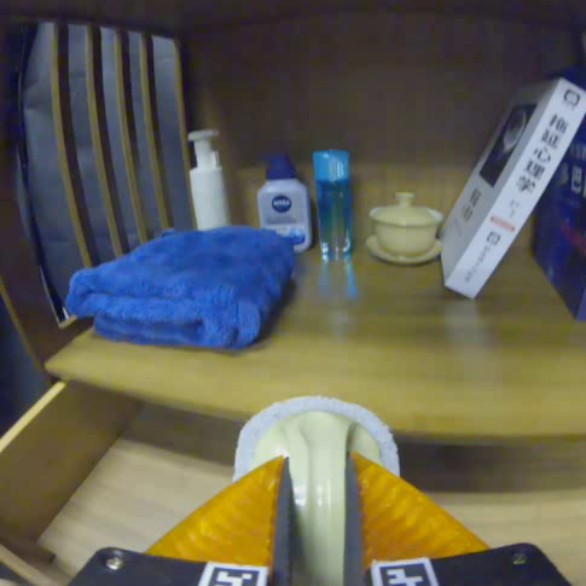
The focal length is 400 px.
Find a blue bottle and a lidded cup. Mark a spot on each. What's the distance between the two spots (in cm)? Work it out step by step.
Blue bottle: at (331, 203), depth ≈ 41.7 cm
Lidded cup: at (405, 227), depth ≈ 39.2 cm
Difference across the image ≈ 8.3 cm
Depth difference = 41.7 - 39.2 = 2.5 cm
Total distance = sqrt(difference across the image^2 + depth difference^2) = sqrt(8.3^2 + 2.5^2) = 8.7 cm
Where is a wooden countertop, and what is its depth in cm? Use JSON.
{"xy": [406, 367], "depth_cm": 26.9}
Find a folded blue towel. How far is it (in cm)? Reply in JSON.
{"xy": [189, 285], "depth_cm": 27.7}
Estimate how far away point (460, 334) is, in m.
0.302
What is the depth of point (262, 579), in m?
0.060
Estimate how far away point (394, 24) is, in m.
0.350
